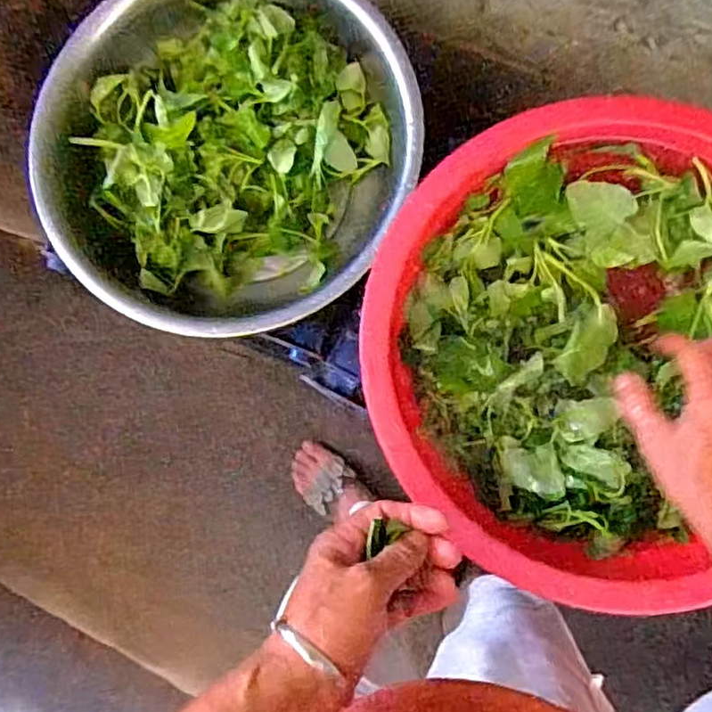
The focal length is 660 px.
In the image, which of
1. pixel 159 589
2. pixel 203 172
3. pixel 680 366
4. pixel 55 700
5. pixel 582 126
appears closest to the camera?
pixel 680 366

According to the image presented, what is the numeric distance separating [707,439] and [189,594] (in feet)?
3.035

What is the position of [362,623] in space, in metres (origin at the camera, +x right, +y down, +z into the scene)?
(0.003, 0.136, 0.335)

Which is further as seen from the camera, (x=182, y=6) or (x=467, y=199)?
(x=182, y=6)

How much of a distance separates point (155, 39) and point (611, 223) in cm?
46.6

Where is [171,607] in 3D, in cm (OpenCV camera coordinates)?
(-31.4, 42.8, 111.7)

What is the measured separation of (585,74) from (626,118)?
237 millimetres

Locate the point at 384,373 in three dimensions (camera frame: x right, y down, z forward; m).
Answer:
(0.022, 0.014, 0.507)

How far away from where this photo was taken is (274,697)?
31.6 centimetres

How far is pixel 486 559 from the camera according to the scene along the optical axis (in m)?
0.496

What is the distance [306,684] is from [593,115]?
0.455 meters

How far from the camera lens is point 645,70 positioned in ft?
2.179

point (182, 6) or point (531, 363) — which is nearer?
point (531, 363)

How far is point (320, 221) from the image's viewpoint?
0.650 meters

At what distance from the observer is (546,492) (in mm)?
522

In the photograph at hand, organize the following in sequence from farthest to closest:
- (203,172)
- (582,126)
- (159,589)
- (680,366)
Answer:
(159,589), (203,172), (582,126), (680,366)

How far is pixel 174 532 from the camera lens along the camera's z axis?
1134 millimetres

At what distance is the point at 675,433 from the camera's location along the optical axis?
44.5cm

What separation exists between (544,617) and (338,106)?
52.7 centimetres

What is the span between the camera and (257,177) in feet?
2.140

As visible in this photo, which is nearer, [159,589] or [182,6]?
[182,6]

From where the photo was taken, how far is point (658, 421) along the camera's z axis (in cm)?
45.5

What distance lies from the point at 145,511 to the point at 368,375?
0.774 meters
